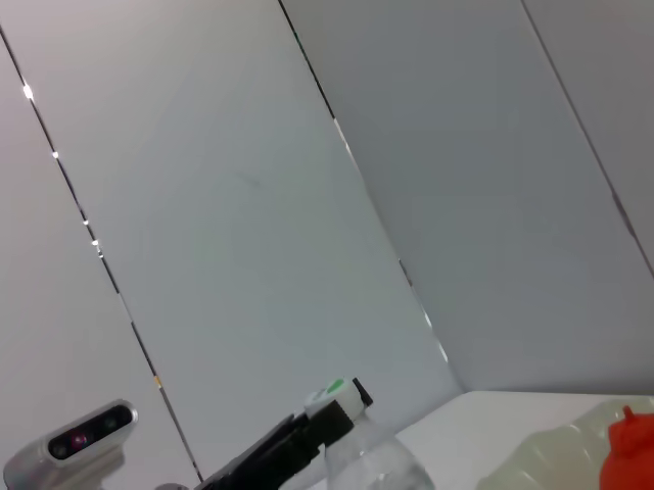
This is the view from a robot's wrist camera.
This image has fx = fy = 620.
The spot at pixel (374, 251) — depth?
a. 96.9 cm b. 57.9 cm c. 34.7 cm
a. 96.9 cm
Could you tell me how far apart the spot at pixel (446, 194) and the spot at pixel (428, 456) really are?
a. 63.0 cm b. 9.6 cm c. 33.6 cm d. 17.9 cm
c. 33.6 cm
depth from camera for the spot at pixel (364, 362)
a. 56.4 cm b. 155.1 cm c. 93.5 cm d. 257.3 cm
c. 93.5 cm
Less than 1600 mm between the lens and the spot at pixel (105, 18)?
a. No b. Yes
b. Yes
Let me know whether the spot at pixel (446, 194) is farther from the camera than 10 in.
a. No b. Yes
b. Yes
